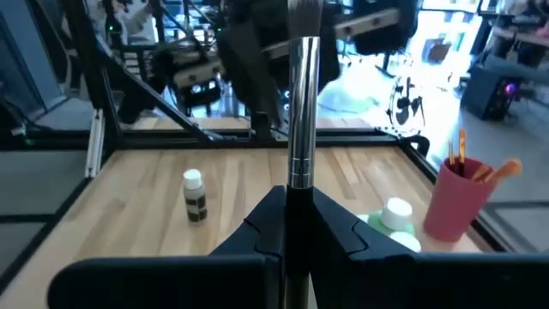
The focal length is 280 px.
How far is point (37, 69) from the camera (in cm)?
290.2
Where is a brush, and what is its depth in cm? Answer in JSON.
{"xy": [305, 51], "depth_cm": 8.2}
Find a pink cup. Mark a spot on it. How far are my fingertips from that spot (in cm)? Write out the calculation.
Where the fingertips would meet: at (300, 199), depth ≈ 10.9 cm
Pink cup: at (460, 194), depth ≈ 41.7 cm
Ahead = object depth − fingertip depth = 41.7 − 10.9 = 30.8 cm
Right of the fingertips ≈ 27.1 cm
Down from the fingertips ≈ 4.6 cm
Distance = √(ahead² + right² + down²) = √(30.8² + 27.1² + 4.6²) = 41.3 cm
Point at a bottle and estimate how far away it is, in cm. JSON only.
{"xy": [193, 184], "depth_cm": 43.5}
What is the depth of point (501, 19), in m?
3.244
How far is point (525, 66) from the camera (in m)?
2.773
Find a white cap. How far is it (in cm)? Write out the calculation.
Location: (397, 209)
Opposite edges: (390, 227), (403, 200)
Size in pixels = √((403 − 390)² + (227 − 200)²) = 30 px
Physical size ≈ 3.2 cm
Depth = focal length × physical size / size in pixels = 280 × 3.2 / 30 = 29.9 cm
